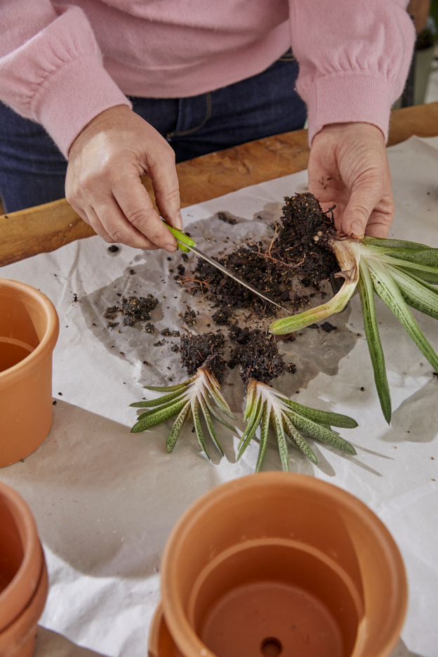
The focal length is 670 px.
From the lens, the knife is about 601 mm away.
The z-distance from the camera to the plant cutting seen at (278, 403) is 534 mm.
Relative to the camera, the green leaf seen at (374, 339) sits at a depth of 554 mm.
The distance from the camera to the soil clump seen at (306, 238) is 605 mm.
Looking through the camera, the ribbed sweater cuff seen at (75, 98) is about 588 mm away.
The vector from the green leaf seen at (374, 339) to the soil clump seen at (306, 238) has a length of 115 mm.
